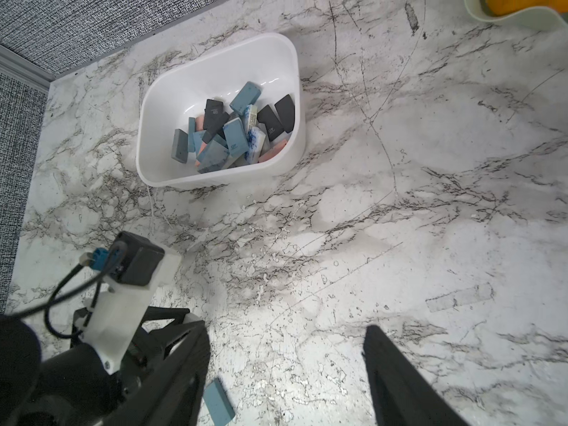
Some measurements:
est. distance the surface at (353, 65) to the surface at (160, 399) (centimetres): 36.2
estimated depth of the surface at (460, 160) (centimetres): 25.1
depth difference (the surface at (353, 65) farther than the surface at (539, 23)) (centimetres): 9.4
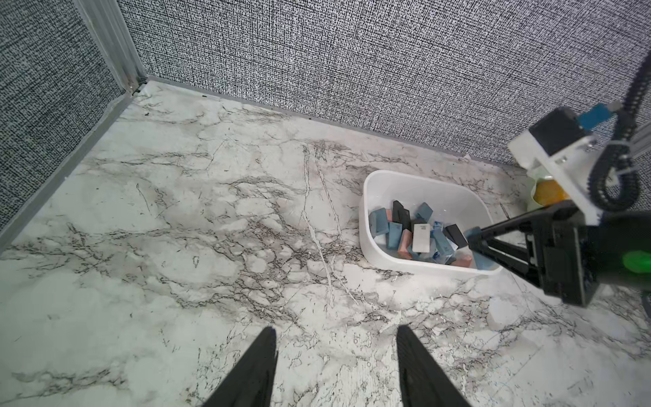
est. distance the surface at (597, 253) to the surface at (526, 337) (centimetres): 28.9
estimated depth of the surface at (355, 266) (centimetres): 36.7
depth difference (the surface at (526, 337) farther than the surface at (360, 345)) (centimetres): 6.5
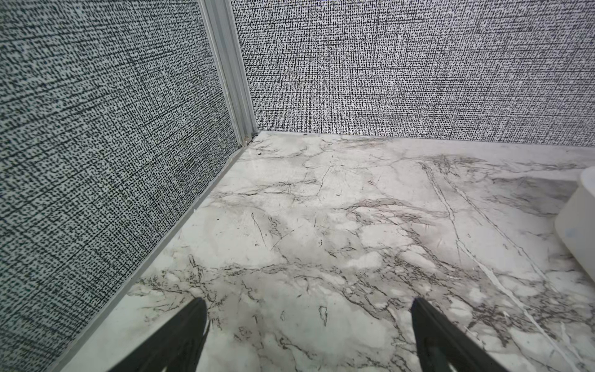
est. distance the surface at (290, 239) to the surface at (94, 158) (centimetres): 23.9
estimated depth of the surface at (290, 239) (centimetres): 25.3
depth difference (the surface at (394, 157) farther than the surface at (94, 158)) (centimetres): 12.8
